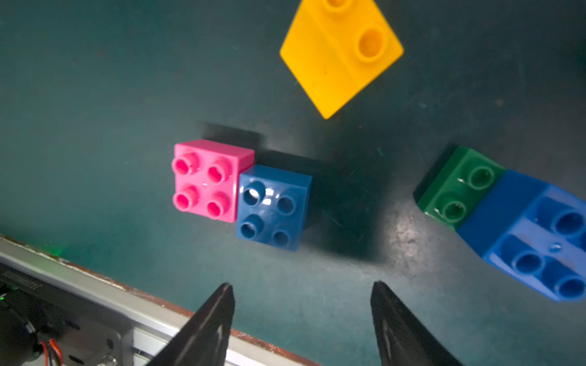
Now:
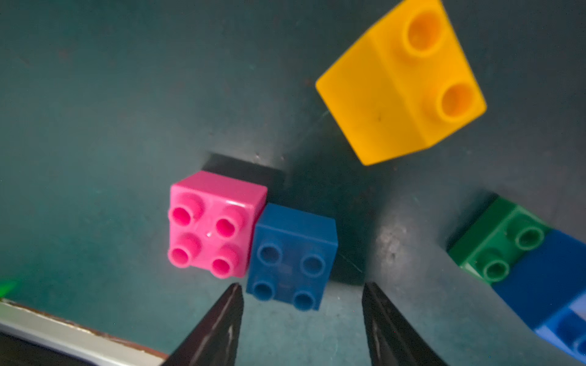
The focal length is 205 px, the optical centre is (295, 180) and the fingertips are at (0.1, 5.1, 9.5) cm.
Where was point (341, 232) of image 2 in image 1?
[318, 188]
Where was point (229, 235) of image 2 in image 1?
[218, 181]
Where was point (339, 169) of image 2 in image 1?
[312, 130]
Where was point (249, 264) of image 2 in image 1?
[238, 211]
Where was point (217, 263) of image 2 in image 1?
[210, 205]
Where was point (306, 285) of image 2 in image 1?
[282, 223]
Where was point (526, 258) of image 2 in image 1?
[483, 199]
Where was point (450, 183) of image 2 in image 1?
[411, 136]
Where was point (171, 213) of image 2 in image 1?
[175, 164]
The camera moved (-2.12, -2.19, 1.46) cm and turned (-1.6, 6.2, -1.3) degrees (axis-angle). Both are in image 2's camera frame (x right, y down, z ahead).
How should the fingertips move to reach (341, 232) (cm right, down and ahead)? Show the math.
Match in image 1: (318, 188)
Lens distortion: small
Without the rotation = (318, 188) rotated by (1.6, -6.2, 1.3) degrees = (296, 182)
Parallax in y = 182 - 232 = -50 px
Pixels from centre = 182 - 180 = 2 px
Depth = (focal length * move down - pixels from centre * move ahead) / parallax = (205 * (-2.19) - 2 * 1.46) / (-50) = (-448.95 - 2.92) / (-50) = -451.87 / (-50) = 9.0 cm
Right of the camera ≈ 2.0 cm
Down from the camera ≈ 2.1 cm
Offset = (right, down, depth) - fingertips = (2.0, 2.1, 9.0) - (0.1, 5.1, 9.5) = (1.9, -3.0, -0.5) cm
If I closed now, would that point be between the fingertips? no
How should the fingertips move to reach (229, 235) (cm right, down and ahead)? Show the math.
Match in image 1: (218, 181)
Lens distortion: small
Without the rotation = (218, 181) rotated by (1.6, -6.2, 1.3) degrees = (192, 173)
Parallax in y = 173 - 235 = -62 px
Pixels from centre = 173 - 180 = -7 px
Depth = (focal length * move down - pixels from centre * move ahead) / parallax = (205 * (-2.19) - (-7) * 1.46) / (-62) = (-448.95 - (-10.22)) / (-62) = -438.73 / (-62) = 7.1 cm
Right of the camera = (x - centre x) * depth / focal length = (229 - 295) * 7.1 / 205 = -2.3 cm
Down from the camera = (y - centre y) * depth / focal length = (235 - 180) * 7.1 / 205 = 1.9 cm
Offset = (right, down, depth) - fingertips = (-2.3, 1.9, 7.1) - (0.1, 5.1, 9.5) = (-2.4, -3.2, -2.4) cm
If I closed now, would that point be between the fingertips? no
